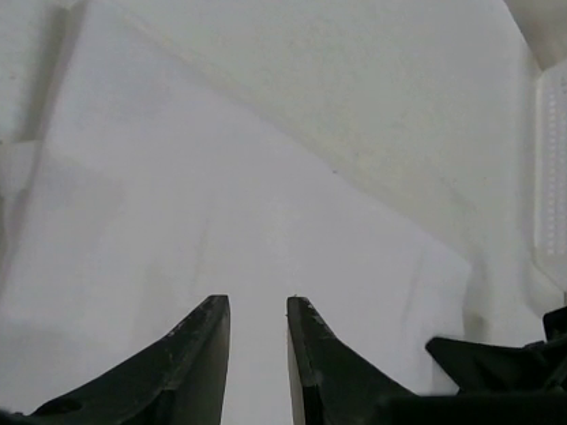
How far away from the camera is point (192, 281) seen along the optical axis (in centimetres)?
23.6

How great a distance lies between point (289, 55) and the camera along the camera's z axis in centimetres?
30.8

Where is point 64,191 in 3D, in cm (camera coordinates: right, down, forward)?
(-8.0, -0.8, 19.4)

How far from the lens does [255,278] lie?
268 millimetres

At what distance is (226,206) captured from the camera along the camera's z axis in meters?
0.26

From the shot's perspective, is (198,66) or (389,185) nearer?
(198,66)

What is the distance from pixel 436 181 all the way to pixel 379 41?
0.13 meters

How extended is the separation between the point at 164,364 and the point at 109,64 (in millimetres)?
156

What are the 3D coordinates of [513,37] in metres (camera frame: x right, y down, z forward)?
(0.275, -0.209, 0.656)

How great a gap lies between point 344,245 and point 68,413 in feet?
0.90

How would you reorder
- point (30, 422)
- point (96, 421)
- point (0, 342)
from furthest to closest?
1. point (0, 342)
2. point (96, 421)
3. point (30, 422)

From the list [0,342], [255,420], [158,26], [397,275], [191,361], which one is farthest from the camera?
[397,275]

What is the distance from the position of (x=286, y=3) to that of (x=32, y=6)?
0.510ft

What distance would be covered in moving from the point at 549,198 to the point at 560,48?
218 mm

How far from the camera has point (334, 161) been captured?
13.08 inches

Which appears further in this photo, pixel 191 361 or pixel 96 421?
pixel 191 361

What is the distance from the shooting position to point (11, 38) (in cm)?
18.5

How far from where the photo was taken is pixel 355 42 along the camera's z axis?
364 millimetres

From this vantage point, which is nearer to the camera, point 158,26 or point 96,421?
point 96,421

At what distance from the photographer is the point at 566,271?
24.43 inches

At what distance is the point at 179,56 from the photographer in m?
0.24

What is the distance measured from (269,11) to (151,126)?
11.1cm

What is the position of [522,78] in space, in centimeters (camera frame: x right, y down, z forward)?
(29.7, -16.6, 67.6)
